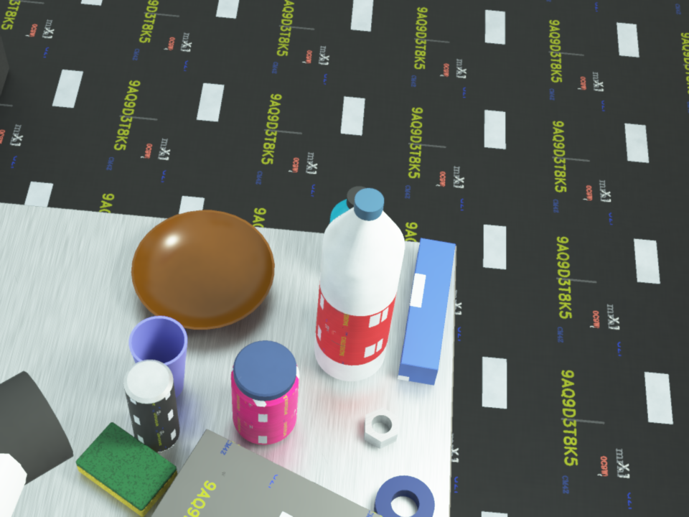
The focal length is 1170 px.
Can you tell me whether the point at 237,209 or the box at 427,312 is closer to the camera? the box at 427,312
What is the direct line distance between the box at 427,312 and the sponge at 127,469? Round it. about 0.4 m
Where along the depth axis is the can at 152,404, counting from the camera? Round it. about 1.2 m
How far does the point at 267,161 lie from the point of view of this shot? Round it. about 2.7 m
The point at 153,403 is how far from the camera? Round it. about 1.2 m
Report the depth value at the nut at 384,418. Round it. about 1.4 m
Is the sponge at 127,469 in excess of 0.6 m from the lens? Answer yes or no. yes
